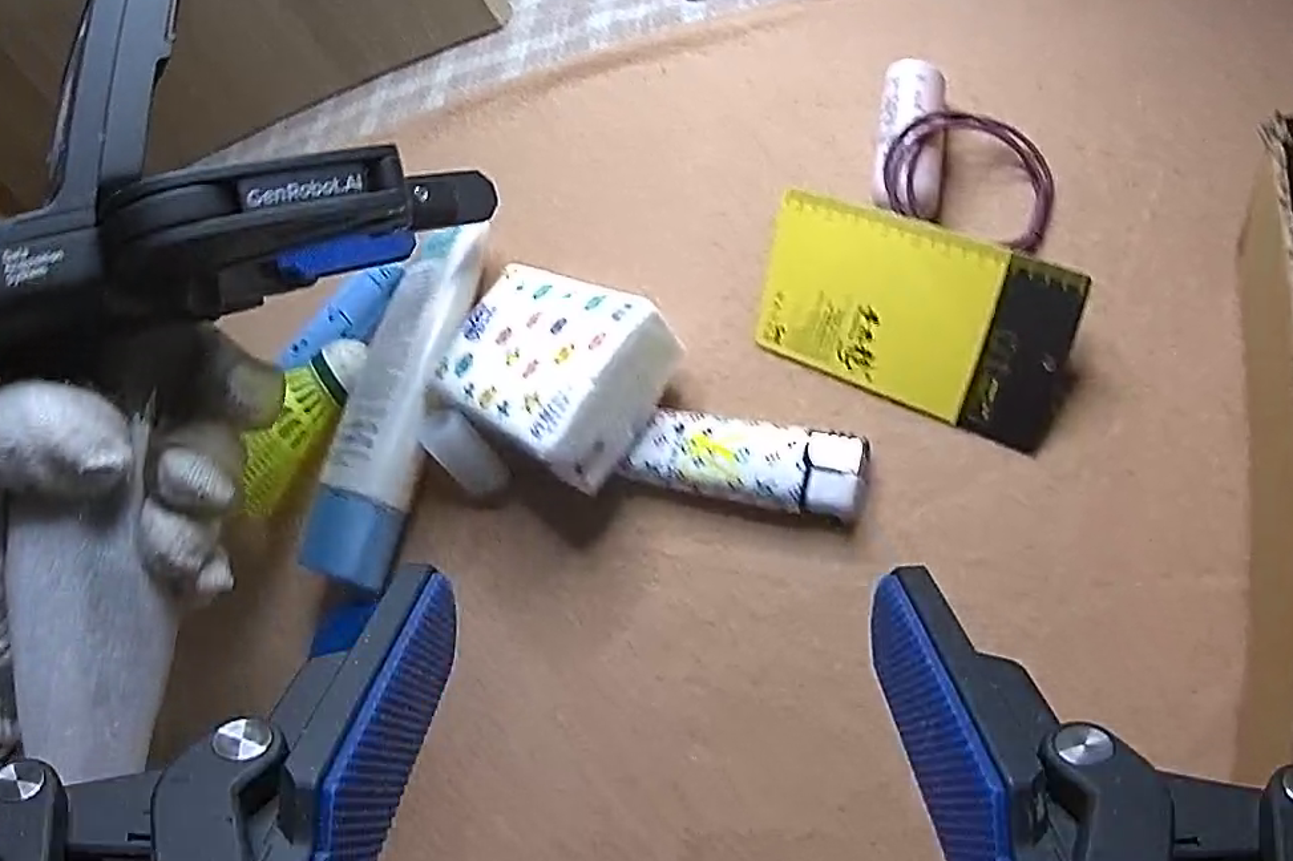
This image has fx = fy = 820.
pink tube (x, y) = (902, 132)
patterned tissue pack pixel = (564, 364)
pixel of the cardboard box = (1281, 378)
